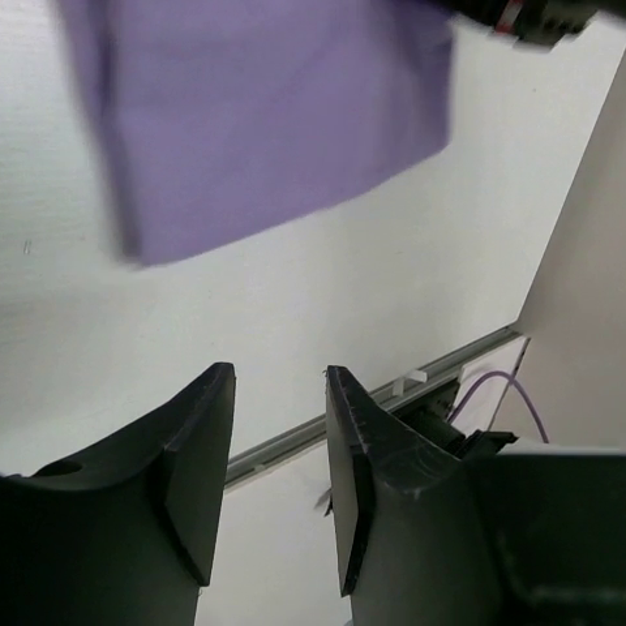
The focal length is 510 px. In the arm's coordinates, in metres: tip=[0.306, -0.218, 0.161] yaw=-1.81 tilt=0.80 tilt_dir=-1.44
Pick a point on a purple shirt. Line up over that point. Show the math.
Purple shirt: at (261, 118)
Spot straight below the gripper: (66, 221)
Error right in the picture: about 0.116 m
Error up in the picture: about 0.027 m
Picture right, in the arm's axes = (cos(yaw), sin(yaw)) = (cos(-1.81), sin(-1.81)) = (-0.237, -0.972)
Picture up, in the arm's axes = (-sin(yaw), cos(yaw)) = (0.972, -0.237)
Move = error right * picture right + error up * picture up = 0.116 * (-0.237, -0.972) + 0.027 * (0.972, -0.237) = (-0.001, -0.119) m
Target = tip + move = (0.306, -0.218) + (-0.001, -0.119) = (0.305, -0.337) m
Length of the move = sqrt((-0.001)^2 + (-0.119)^2) = 0.119 m
Lined up before moving (within 0.02 m)? 0.119 >= 0.02, so no
